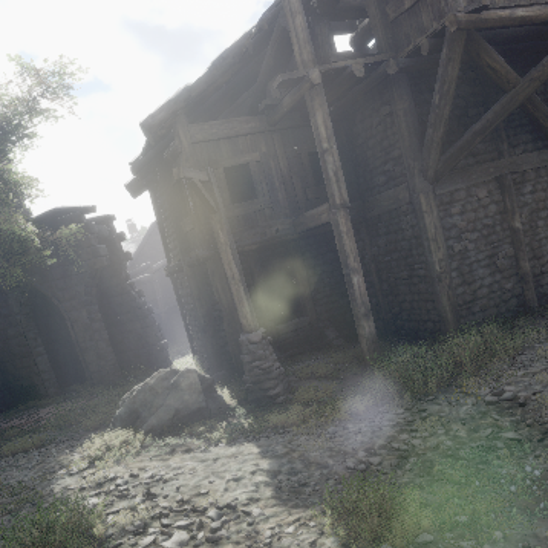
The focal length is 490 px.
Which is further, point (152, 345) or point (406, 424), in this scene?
point (152, 345)

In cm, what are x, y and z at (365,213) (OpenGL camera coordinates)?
(263, 162, -1417)

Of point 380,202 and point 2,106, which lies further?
point 2,106

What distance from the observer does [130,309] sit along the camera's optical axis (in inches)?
870

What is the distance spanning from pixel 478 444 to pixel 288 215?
28.0 feet

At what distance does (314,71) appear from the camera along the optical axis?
11.1 m

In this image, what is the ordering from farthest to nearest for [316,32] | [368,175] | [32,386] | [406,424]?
[32,386]
[368,175]
[316,32]
[406,424]

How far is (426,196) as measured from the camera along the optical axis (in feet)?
39.0

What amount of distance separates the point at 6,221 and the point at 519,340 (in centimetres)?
1258

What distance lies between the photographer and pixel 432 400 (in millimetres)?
8354

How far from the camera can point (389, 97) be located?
1228 centimetres

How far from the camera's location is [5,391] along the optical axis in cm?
2006

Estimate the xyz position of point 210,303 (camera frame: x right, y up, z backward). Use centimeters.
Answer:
(-186, -100, -1494)

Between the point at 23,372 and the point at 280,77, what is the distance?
51.5 ft

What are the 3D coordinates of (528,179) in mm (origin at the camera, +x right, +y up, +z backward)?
(6818, 2431, -13096)

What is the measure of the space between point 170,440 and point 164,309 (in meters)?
23.5

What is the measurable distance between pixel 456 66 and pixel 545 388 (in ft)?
22.1

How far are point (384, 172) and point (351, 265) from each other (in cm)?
324

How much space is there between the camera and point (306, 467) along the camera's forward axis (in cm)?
668

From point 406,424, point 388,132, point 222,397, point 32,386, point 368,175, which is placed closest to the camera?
point 406,424

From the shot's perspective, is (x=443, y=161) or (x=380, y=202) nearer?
(x=443, y=161)

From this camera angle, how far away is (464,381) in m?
8.41

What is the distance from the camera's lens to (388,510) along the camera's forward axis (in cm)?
488
